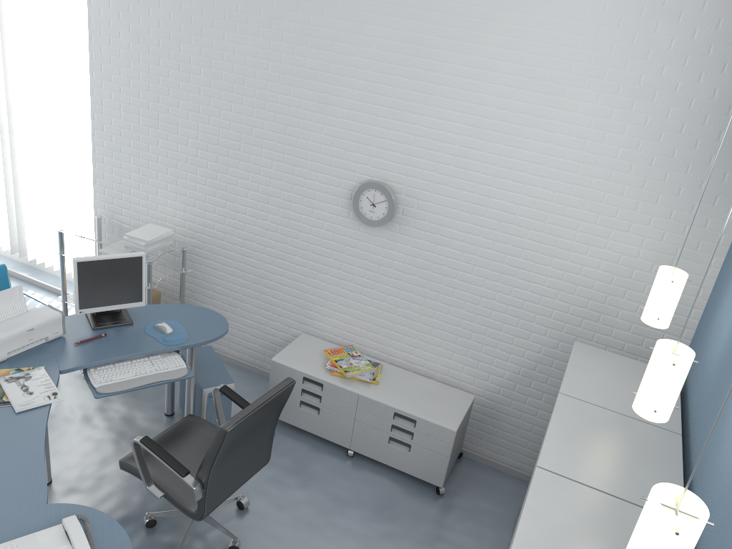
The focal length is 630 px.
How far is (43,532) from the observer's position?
218 centimetres

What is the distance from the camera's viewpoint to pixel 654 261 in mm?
3308

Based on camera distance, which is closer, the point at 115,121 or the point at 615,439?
the point at 615,439

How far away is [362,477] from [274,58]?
2.59 metres

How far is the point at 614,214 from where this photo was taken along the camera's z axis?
3313 millimetres

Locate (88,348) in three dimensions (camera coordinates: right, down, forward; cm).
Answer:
(-145, 39, 332)

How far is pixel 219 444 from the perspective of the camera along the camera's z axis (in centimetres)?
265

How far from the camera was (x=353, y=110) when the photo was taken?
372 cm

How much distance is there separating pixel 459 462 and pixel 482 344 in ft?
2.71

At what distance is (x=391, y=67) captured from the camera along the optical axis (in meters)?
3.55

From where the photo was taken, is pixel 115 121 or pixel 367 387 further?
pixel 115 121

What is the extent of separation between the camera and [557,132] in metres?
3.30

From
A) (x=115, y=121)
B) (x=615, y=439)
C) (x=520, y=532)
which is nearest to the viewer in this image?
(x=520, y=532)

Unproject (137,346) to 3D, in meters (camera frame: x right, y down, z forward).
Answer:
(-1.23, 0.39, 3.40)

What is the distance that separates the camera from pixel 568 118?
10.7 feet

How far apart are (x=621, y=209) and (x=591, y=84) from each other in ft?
2.15

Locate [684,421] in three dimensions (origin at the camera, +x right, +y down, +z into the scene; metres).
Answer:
(1.46, 0.67, 2.90)

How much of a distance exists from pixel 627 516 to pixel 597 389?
0.82 m

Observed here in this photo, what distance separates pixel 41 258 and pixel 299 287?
2578mm

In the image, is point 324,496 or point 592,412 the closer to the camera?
point 592,412

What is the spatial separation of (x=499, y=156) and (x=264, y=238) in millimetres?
1687

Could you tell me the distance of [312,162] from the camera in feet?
13.0

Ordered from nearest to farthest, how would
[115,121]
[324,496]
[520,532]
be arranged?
[520,532] → [324,496] → [115,121]
